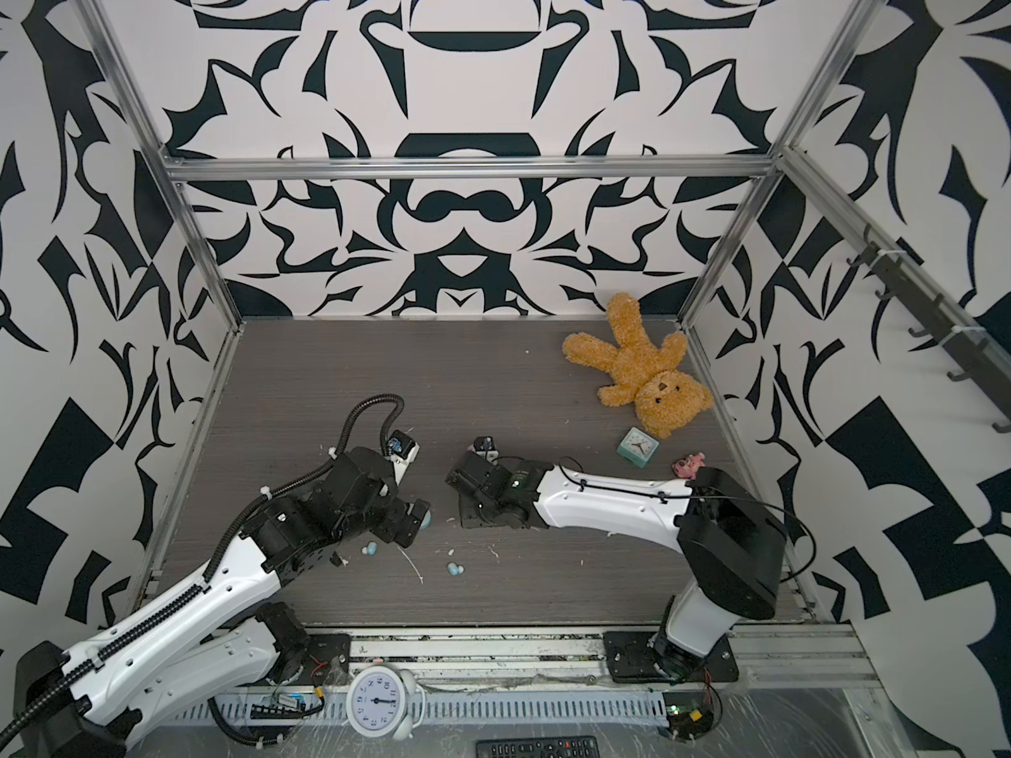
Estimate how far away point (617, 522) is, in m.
0.539
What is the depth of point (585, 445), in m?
1.007
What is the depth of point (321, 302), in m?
1.253
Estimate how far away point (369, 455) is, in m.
0.593
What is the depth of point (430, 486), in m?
0.947
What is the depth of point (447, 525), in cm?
90.0
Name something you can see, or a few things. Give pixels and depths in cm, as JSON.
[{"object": "brown teddy bear", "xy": [668, 398], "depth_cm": 98.1}, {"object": "small teal alarm clock", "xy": [636, 445], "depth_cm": 99.1}]
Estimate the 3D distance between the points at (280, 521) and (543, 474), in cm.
32.3
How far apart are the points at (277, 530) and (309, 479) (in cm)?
7.3
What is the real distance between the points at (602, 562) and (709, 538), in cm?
45.3
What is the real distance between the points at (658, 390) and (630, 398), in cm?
7.6
